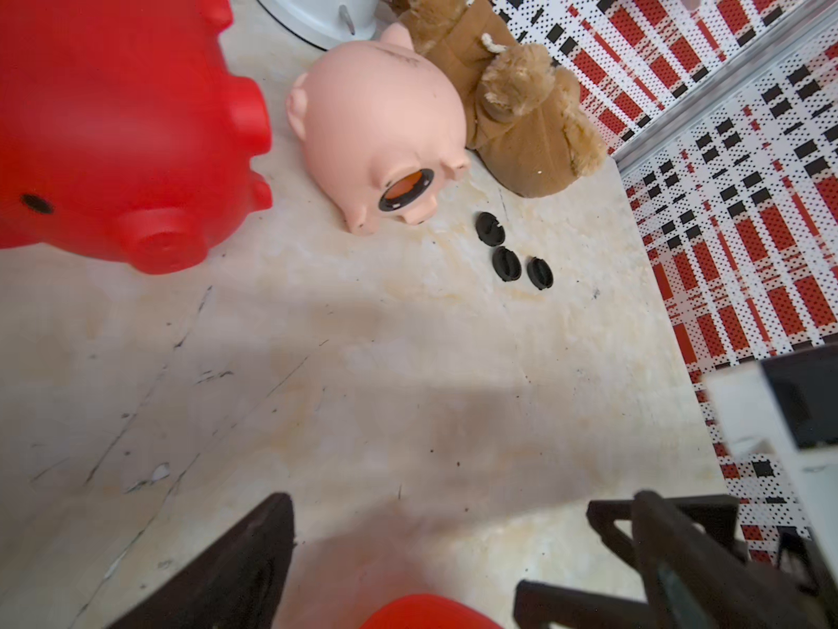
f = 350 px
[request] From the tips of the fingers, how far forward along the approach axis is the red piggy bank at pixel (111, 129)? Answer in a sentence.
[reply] The approach-axis offset between the TCP and the red piggy bank at pixel (111, 129) is 0.068 m.
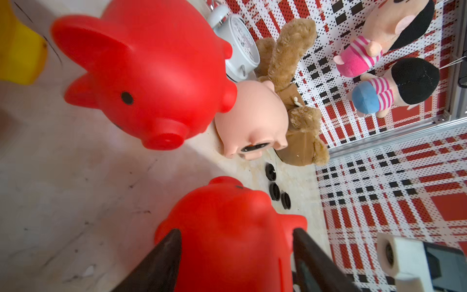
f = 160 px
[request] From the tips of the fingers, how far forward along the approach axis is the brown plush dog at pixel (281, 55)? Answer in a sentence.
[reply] The approach-axis offset between the TCP and the brown plush dog at pixel (281, 55) is 0.294 m.
